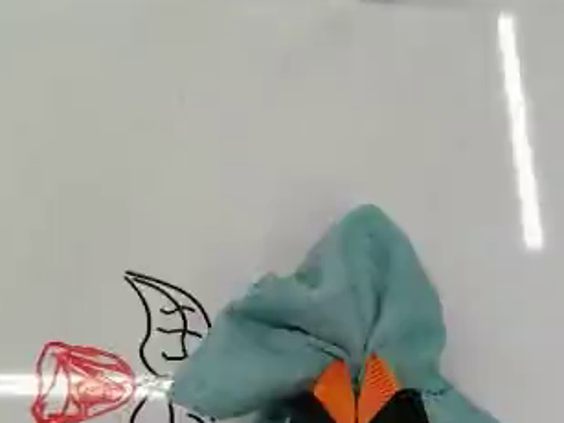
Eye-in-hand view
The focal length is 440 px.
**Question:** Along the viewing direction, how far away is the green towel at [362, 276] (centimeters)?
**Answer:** 19.8 cm

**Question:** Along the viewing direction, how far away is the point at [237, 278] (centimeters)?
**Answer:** 27.2 cm

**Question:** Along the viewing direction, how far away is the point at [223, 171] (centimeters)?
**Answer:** 31.6 cm

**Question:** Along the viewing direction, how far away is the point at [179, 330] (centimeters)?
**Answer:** 25.7 cm

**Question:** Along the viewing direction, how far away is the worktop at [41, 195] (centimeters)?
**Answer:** 31.8 cm

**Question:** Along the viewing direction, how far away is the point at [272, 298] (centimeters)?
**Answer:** 19.3 cm

